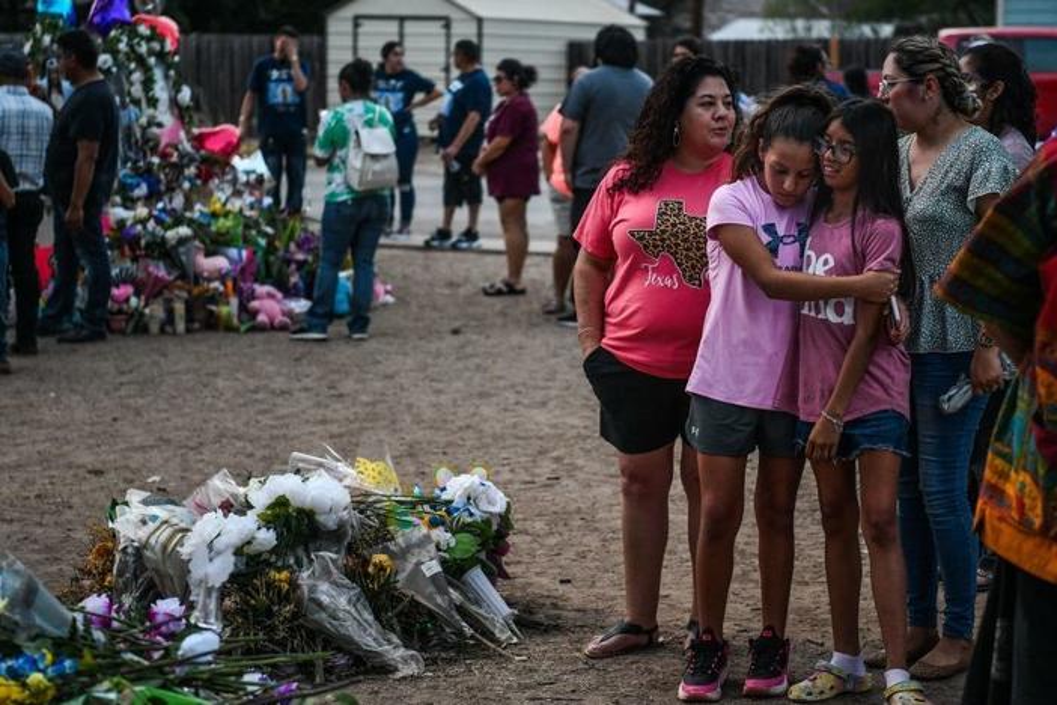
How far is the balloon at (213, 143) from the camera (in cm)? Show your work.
Edges: (191, 140), (240, 140)
Real size ≈ 34.9 cm
Size in pixels = 240 - 191 = 49 px
Focal length ≈ 1870 px
Distance from the camera = focal length · real size / size in pixels = 1870 · 34.9 / 49 = 1331.9 cm
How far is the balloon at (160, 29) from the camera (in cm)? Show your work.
Edges: (135, 15), (178, 49)
Real size ≈ 38.8 cm
Size in pixels = √((178 - 135)² + (49 - 15)²) = 55 px
Distance from the camera = focal length · real size / size in pixels = 1870 · 38.8 / 55 = 1319.2 cm
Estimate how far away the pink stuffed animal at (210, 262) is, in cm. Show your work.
Edges: (193, 265), (231, 265)
Real size ≈ 24.7 cm
Size in pixels = 231 - 193 = 38 px
Distance from the camera = focal length · real size / size in pixels = 1870 · 24.7 / 38 = 1215.5 cm
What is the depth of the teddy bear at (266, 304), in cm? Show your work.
Edges: (268, 285), (269, 329)
Real size ≈ 29.7 cm
Size in pixels = √((269 - 268)² + (329 - 285)²) = 44 px
Distance from the camera = focal length · real size / size in pixels = 1870 · 29.7 / 44 = 1262.2 cm
